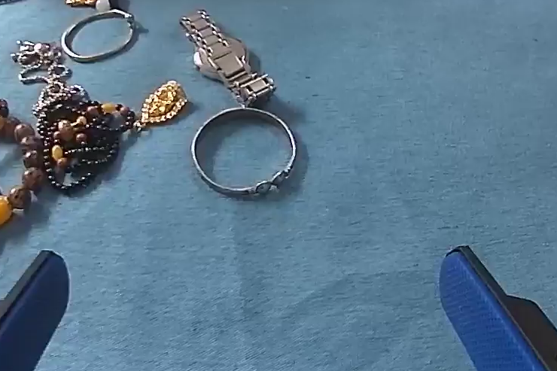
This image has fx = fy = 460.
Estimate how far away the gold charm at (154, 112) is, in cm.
23.4
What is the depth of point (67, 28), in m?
0.289
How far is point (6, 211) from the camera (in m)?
0.187
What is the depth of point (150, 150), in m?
0.218
